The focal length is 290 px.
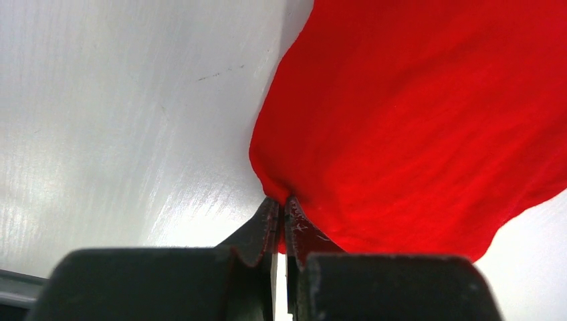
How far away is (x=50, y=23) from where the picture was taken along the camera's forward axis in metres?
0.10

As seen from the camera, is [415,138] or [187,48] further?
[415,138]

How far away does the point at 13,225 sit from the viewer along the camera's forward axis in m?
0.14

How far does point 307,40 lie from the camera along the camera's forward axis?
10.8 cm

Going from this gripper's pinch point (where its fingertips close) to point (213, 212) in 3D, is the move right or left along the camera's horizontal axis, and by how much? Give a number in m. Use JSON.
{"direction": "left", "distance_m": 0.035}

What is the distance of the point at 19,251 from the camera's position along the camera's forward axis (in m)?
0.15

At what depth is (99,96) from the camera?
11.5 centimetres

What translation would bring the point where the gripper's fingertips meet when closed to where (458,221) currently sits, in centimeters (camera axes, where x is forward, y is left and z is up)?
(1.6, -10.3, -1.5)

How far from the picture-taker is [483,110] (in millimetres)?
130

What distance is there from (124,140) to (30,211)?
2.65 inches

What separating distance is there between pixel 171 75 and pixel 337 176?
86 millimetres

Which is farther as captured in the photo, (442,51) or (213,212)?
(213,212)

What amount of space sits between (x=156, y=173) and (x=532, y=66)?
0.17m

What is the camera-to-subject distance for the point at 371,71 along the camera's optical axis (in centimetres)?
11.5

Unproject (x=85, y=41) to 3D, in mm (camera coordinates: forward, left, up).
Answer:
(104, 73, 45)

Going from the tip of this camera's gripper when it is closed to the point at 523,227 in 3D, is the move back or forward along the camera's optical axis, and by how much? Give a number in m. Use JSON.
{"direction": "forward", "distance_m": 0.030}

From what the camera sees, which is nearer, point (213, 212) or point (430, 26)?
point (430, 26)

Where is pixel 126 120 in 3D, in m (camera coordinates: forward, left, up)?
(0.121, 0.067, 0.018)

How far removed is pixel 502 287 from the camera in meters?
0.21

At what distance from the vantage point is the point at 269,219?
4.14 inches

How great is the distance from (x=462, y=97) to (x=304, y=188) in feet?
0.27

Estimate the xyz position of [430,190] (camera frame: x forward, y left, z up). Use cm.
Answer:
(15.2, -7.7, -1.4)

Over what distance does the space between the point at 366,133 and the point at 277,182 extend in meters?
0.05

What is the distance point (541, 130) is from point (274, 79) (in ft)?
0.43

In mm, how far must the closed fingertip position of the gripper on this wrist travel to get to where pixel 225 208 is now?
29
